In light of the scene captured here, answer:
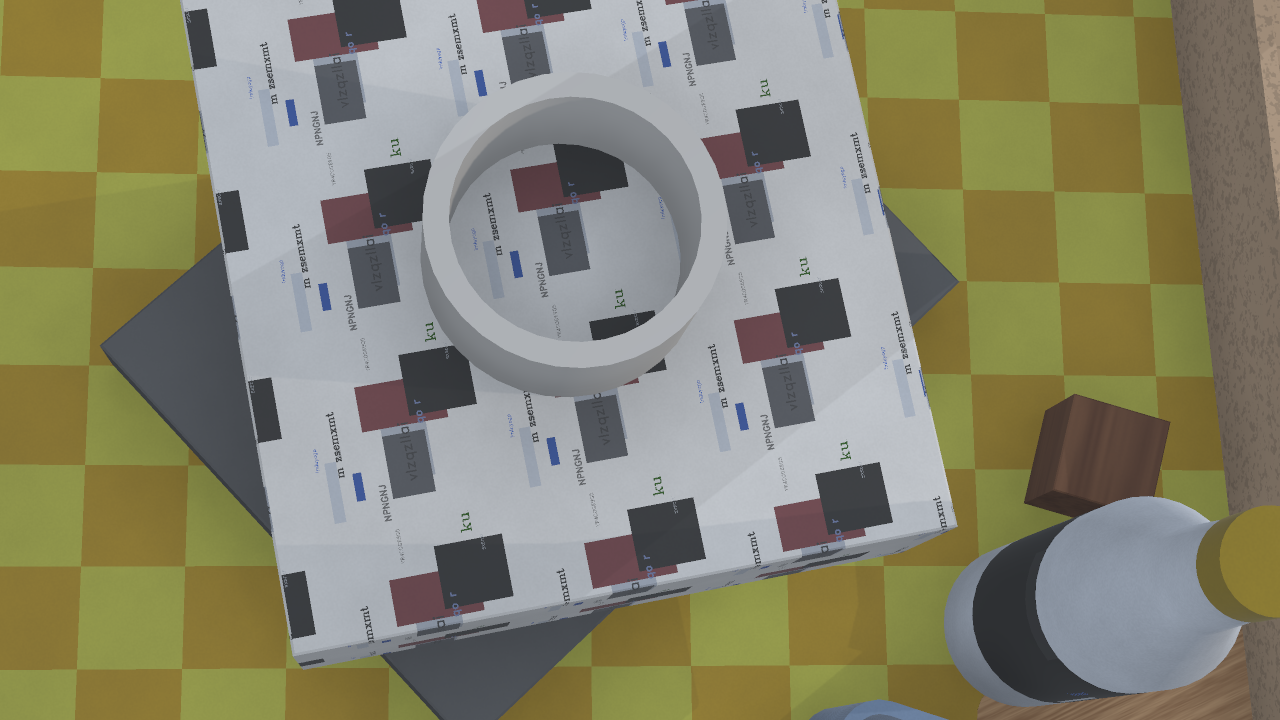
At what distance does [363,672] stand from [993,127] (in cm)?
32.0

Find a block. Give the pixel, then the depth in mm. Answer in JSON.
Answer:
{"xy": [1094, 456], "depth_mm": 764}

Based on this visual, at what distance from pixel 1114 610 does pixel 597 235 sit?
20.0cm

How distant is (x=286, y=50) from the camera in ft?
2.24

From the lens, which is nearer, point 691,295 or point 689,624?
point 691,295

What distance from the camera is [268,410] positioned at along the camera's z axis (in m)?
0.66

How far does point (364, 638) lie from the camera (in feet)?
2.12

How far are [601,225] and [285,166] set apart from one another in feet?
0.34

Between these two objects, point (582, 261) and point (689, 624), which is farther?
point (689, 624)

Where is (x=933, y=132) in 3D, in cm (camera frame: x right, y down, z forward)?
(11.4, -8.9, 82.1)

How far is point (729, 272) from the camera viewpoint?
68.4cm

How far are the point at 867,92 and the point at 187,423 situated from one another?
0.29 meters

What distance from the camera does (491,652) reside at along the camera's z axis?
0.73 m

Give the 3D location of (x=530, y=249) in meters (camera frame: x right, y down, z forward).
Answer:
(-0.035, -0.036, 0.678)

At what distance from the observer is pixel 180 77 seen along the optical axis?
79.1 centimetres

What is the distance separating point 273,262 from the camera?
0.67 metres

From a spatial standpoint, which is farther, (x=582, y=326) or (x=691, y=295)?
(x=582, y=326)

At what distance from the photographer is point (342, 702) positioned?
75.3cm
